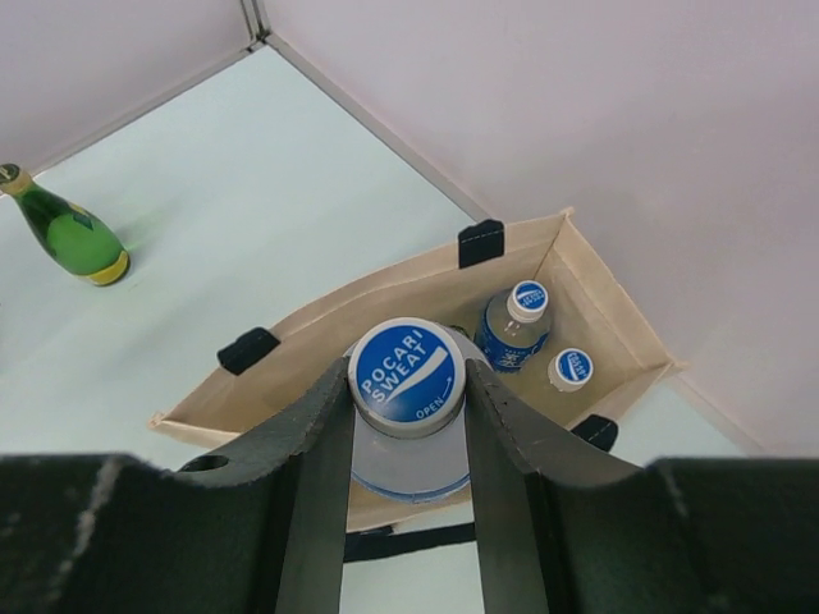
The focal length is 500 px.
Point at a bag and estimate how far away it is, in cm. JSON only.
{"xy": [444, 284], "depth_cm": 40.8}
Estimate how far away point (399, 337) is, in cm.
12.5
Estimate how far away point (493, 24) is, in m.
0.47
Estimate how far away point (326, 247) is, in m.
0.66
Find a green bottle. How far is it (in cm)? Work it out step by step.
Location: (81, 243)
Edge pixels: (42, 244), (74, 205)
Size in the image = sqrt((74 - 42)**2 + (244 - 205)**2) = 50 px
Actual size ~ 5.7 cm
Depth = focal length * actual size / size in the image = 500 * 5.7 / 50 = 57.0 cm
